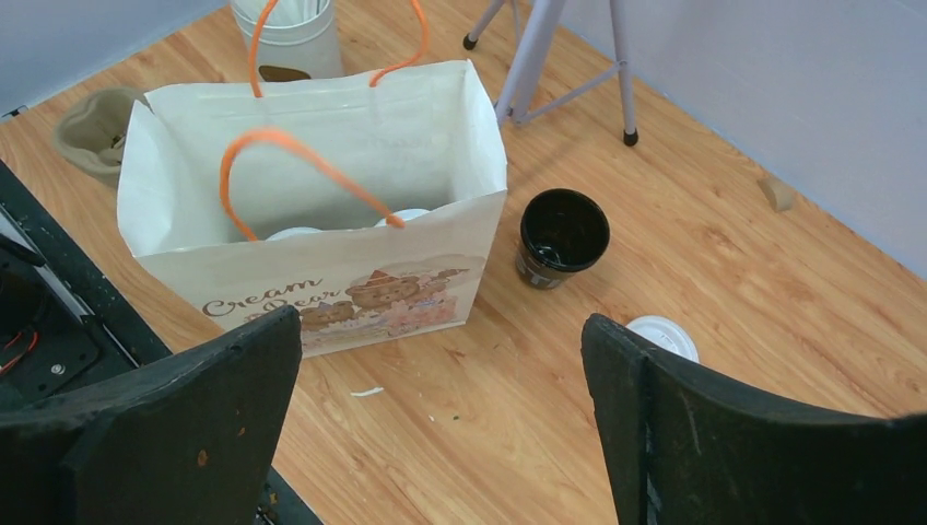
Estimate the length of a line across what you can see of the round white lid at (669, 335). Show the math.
Physical span ≈ 7.4 cm
Edges: (638, 318), (696, 350)
Span in pixels = √((696 − 638)² + (350 − 318)²) = 66 px
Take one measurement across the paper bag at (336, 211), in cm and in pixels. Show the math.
Physical span ≈ 21.3 cm
Edges: (121, 230), (504, 197)
Span in pixels = √((504 − 121)² + (230 − 197)²) = 384 px
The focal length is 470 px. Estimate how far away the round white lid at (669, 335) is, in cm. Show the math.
Depth = focal length × physical span / span in pixels = 470 × 7.4 / 66 = 52.7 cm
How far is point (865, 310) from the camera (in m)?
0.586
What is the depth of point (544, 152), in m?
0.635
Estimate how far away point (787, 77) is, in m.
0.569
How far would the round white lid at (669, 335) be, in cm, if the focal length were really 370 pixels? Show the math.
Depth = focal length × physical span / span in pixels = 370 × 7.4 / 66 = 41.5 cm
